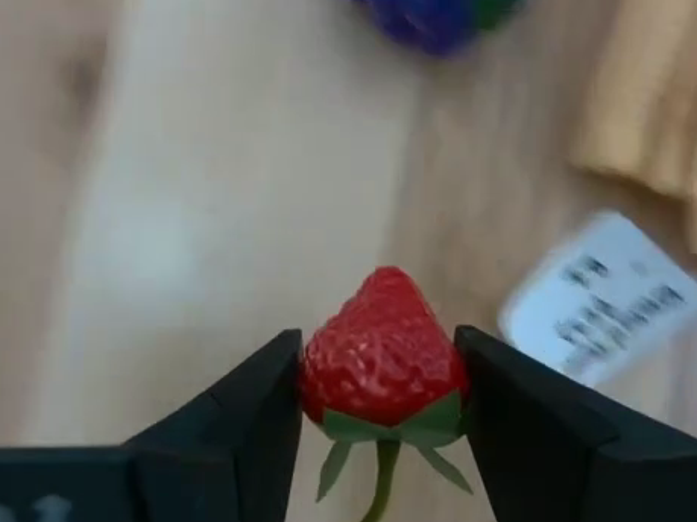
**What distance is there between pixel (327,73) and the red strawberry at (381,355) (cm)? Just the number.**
9.4

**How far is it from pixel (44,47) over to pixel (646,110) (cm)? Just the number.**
16.6

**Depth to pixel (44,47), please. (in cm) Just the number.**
13.8

